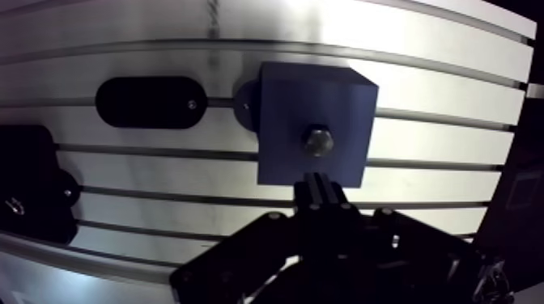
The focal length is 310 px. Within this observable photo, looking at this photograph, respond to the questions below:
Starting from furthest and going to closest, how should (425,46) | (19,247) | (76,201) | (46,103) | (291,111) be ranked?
(19,247), (76,201), (46,103), (425,46), (291,111)

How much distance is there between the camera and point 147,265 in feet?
1.155

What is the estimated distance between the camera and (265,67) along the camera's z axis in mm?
222

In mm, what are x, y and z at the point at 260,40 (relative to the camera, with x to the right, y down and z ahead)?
(0, -93, 239)

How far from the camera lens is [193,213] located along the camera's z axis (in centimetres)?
31.2

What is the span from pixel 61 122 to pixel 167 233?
0.551ft

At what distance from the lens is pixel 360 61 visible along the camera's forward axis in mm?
244

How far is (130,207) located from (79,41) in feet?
0.588

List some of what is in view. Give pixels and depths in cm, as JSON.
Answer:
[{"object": "blue block", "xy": [283, 105], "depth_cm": 19.1}, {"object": "slotted table", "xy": [437, 145], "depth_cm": 27.5}]

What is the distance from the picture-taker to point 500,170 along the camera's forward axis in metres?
0.287

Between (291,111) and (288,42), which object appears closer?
(291,111)

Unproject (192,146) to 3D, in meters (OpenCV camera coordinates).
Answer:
(-0.062, -0.008, 0.280)

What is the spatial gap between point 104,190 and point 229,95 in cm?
17.7

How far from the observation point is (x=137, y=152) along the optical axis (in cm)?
28.8

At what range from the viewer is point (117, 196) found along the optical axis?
30.7 cm

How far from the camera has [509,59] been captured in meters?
0.230

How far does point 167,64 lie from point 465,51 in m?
0.271

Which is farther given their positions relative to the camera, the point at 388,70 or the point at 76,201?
the point at 76,201
